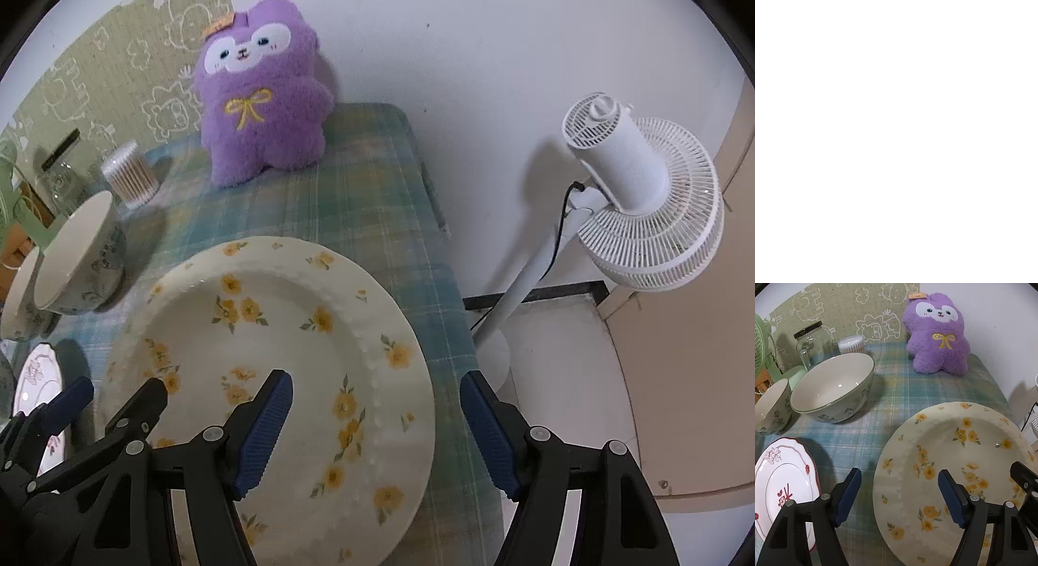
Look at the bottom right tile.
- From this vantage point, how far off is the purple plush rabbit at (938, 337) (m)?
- Maybe 0.201 meters.
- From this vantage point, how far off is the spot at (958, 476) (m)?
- Maybe 0.131 meters.
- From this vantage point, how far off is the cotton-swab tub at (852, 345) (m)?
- Maybe 0.222 meters.
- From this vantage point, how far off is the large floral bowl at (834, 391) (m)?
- Maybe 0.196 meters.
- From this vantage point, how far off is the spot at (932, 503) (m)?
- Maybe 0.114 meters.
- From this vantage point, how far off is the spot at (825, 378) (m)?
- Maybe 0.189 meters.
